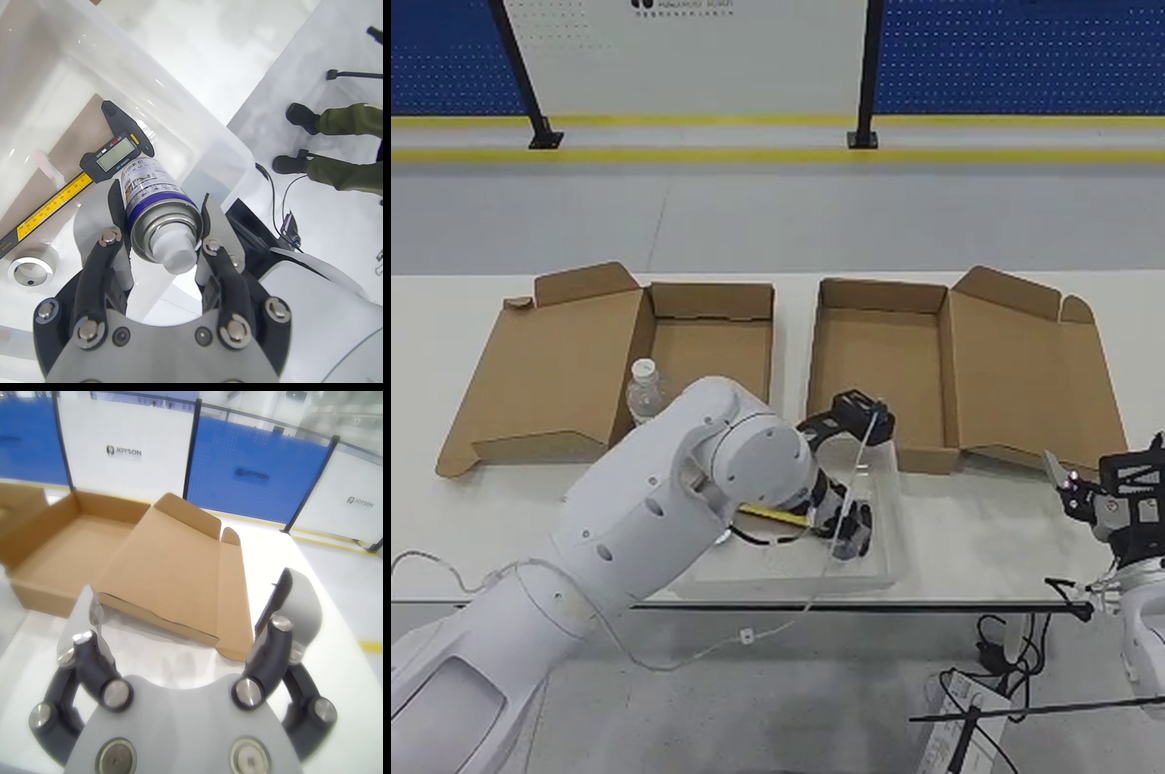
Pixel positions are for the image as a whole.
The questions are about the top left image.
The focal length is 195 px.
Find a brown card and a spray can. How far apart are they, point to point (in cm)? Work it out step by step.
Brown card: at (45, 186), depth ≈ 20.9 cm
Spray can: at (143, 182), depth ≈ 12.8 cm
Offset in the image plane ≈ 11.8 cm
Depth offset = 20.9 - 12.8 = 8.1 cm
Total distance = sqrt(offset in the image plane^2 + depth offset^2) = sqrt(11.8^2 + 8.1^2) = 14.3 cm
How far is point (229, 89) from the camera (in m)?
0.230
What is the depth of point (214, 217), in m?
0.116
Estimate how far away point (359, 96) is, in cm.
116.3
